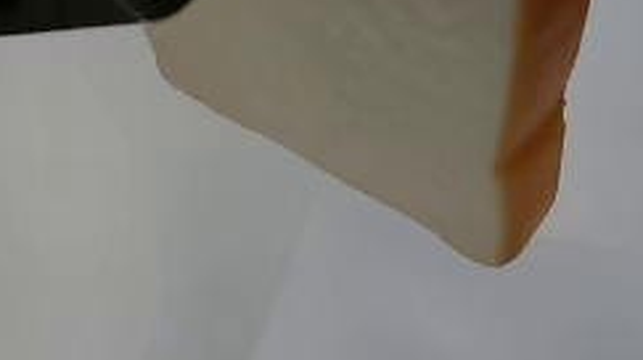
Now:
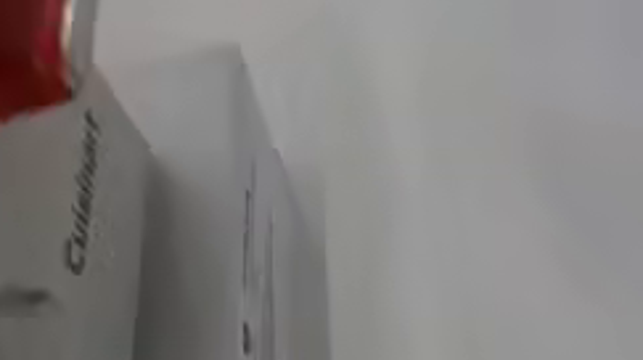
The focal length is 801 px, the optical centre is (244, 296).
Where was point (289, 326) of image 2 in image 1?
out of view
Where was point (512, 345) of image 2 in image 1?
out of view
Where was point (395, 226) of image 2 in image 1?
out of view
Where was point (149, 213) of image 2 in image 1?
out of view
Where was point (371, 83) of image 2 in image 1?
out of view
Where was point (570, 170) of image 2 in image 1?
out of view
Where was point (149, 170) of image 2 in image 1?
out of view
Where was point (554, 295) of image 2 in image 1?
out of view
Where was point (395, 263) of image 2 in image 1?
out of view
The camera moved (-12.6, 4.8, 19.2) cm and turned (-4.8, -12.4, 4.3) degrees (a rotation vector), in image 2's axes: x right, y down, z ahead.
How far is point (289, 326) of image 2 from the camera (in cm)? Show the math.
Same point in image 1: out of view, so can't triangulate
Estimated depth ≈ 26.3 cm
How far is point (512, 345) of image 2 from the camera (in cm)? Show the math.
Same point in image 1: out of view, so can't triangulate
Estimated depth ≈ 24.8 cm
